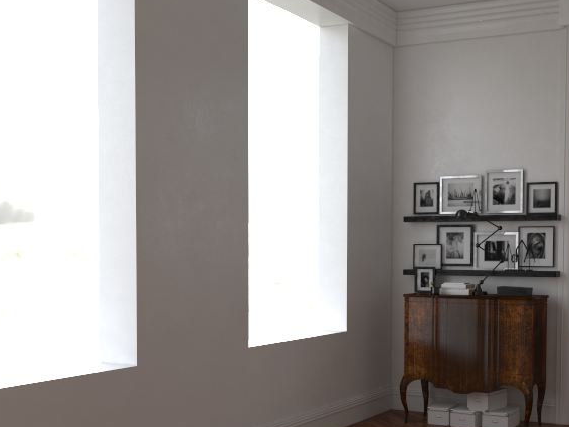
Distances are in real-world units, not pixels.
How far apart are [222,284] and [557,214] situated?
132 inches

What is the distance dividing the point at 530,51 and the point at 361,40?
1581 mm

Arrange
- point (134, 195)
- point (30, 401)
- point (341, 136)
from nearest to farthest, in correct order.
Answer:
point (30, 401), point (134, 195), point (341, 136)

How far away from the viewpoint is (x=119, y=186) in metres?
5.68

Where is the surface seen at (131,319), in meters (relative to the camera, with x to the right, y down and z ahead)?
(-0.95, 0.67, 5.60)

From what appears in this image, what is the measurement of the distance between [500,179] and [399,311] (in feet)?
5.46

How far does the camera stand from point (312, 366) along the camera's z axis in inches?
295

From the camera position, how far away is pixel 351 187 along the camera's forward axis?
8.20 meters

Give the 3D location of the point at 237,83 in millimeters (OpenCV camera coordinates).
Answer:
(-332, -933, 6625)

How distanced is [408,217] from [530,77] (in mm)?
1738

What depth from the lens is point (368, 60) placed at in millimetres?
8562

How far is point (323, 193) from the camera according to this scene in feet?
27.1

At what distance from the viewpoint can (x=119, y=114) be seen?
5.70 metres

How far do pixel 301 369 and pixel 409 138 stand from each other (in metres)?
2.82

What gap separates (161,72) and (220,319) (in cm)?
175

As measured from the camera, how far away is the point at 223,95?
6465mm

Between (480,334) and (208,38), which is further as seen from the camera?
(480,334)

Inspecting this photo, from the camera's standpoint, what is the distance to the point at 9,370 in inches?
600

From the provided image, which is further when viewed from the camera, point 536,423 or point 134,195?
point 536,423

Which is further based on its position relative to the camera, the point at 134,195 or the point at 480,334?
the point at 480,334

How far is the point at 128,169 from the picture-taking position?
18.5 feet

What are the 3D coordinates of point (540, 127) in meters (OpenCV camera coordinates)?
(2.39, -0.81, 8.27)

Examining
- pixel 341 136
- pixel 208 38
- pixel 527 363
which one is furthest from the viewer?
pixel 341 136
